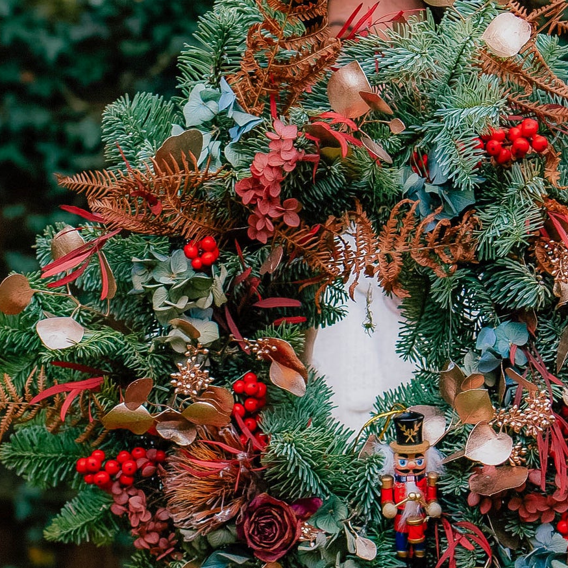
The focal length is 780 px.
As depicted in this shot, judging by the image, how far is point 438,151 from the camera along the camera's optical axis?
2.34ft

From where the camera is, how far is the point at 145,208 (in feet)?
2.43

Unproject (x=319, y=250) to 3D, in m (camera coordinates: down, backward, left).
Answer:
(-0.03, -0.75, -0.03)

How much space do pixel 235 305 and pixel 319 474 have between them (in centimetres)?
19

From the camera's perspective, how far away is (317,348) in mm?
1070

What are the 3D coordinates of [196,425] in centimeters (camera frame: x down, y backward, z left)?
(13, -74, 8)

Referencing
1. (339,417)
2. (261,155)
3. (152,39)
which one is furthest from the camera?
(152,39)

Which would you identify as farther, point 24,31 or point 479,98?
point 24,31

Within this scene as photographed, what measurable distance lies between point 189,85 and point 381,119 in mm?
196

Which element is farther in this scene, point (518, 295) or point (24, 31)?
point (24, 31)

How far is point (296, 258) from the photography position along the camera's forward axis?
774 mm

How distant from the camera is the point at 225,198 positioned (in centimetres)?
76

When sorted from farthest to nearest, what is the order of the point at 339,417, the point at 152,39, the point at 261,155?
the point at 152,39 > the point at 339,417 > the point at 261,155

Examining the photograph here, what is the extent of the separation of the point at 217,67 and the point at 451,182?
0.85 feet

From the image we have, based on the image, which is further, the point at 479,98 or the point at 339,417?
the point at 339,417

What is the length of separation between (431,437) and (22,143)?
1639 mm

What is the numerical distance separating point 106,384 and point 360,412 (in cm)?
34

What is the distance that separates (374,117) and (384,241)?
14 centimetres

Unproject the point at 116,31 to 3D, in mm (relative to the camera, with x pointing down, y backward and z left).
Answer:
(-637, -1998, 419)

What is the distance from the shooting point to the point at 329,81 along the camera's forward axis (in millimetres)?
708

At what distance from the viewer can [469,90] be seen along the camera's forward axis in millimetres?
709

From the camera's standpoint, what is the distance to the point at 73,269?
0.77 meters

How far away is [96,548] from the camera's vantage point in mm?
2107
